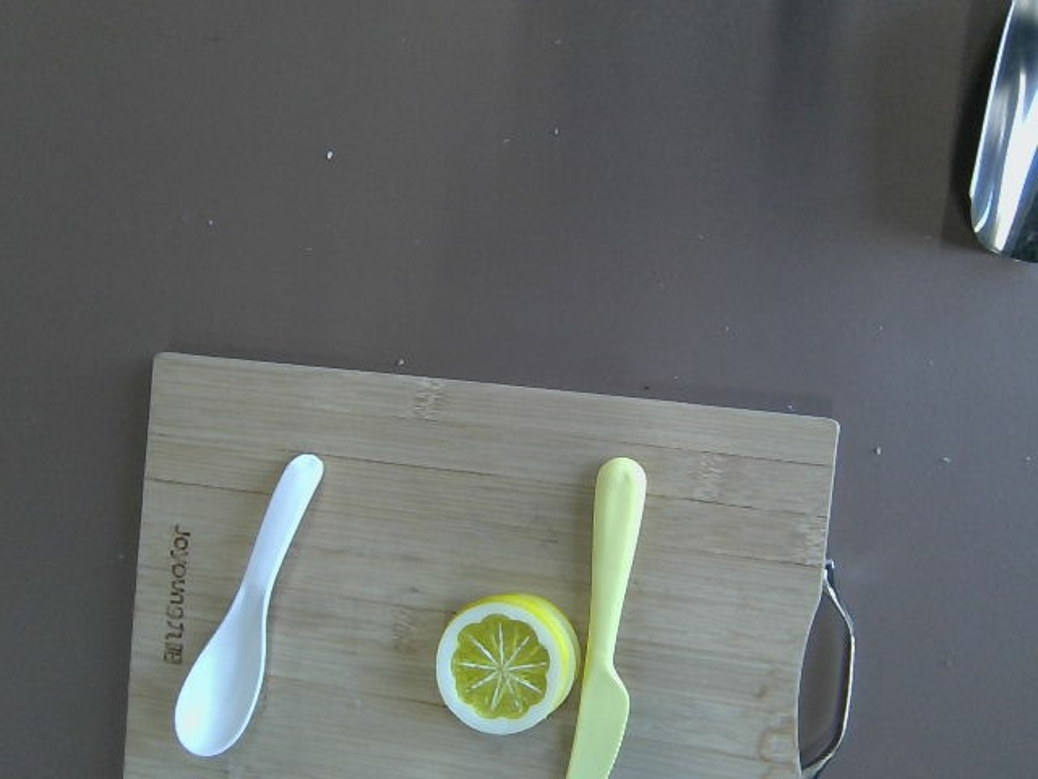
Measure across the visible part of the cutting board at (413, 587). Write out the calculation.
Physical size ≈ 32.1 cm
Opposite edges: (138, 564), (809, 621)
Size in the image = √((809 - 138)² + (621 - 564)²) = 673 px
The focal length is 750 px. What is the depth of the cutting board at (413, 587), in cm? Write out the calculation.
Depth = focal length × physical size / size in the image = 750 × 32.1 / 673 = 35.8 cm
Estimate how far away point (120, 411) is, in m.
0.395
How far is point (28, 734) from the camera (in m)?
0.407
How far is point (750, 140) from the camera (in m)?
0.344
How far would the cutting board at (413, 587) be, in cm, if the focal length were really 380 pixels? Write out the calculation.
Depth = focal length × physical size / size in the image = 380 × 32.1 / 673 = 18.1 cm
